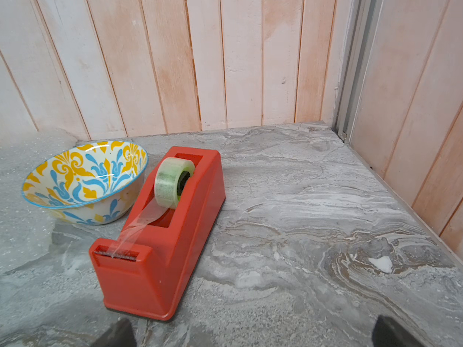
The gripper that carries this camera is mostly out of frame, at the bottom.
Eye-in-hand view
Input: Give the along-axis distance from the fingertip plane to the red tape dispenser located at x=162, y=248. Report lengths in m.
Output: 0.094
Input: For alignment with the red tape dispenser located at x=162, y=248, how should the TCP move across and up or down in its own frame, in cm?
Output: 7.6 left, 3.8 down
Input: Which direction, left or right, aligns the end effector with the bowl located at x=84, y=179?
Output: left
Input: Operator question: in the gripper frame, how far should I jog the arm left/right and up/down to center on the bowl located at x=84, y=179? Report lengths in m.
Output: 0.217 left, 0.040 down
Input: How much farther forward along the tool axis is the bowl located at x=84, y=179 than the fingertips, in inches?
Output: 8.6
